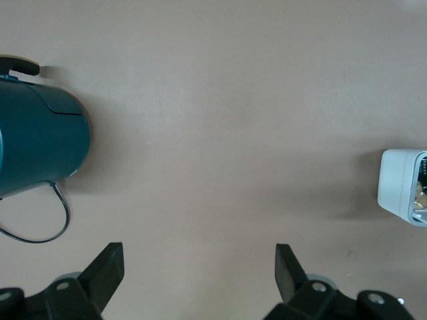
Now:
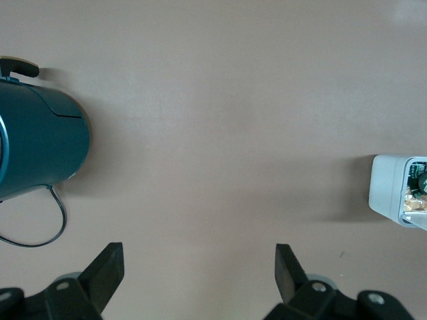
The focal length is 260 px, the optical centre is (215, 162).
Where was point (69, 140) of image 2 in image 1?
[68, 137]
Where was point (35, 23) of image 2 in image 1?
[35, 21]
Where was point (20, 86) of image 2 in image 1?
[18, 84]
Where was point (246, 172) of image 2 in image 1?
[248, 168]
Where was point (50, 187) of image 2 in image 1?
[53, 184]
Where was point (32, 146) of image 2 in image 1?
[28, 143]
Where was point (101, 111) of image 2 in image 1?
[102, 108]
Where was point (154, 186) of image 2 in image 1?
[155, 183]
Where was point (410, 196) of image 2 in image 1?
[421, 193]
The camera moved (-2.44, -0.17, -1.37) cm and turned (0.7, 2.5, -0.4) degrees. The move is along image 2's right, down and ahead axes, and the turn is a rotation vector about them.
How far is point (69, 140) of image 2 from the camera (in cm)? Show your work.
Match in image 1: (68, 137)
Lens distortion: small
With the camera's turn undone = (68, 137) rotated by (-0.7, -2.5, 0.4) degrees = (53, 138)
Parallax in x = 53 - 69 = -16 px
Pixels from centre = 53 - 215 = -162 px
Depth = (focal length * move right - pixels from centre * move ahead) / parallax = (260 * (-2.44) - (-162) * (-1.37)) / (-16) = (-634.4 - 221.94) / (-16) = -856.34 / (-16) = 53.5 cm
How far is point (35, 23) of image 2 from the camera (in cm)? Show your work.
Match in image 1: (35, 21)
Lens distortion: small
With the camera's turn undone = (35, 21) rotated by (-0.7, -2.5, 0.4) degrees = (20, 19)
Parallax in x = 20 - 35 = -15 px
Pixels from centre = 20 - 215 = -195 px
Depth = (focal length * move right - pixels from centre * move ahead) / parallax = (260 * (-2.44) - (-195) * (-1.37)) / (-15) = (-634.4 - 267.15) / (-15) = -901.55 / (-15) = 60.1 cm
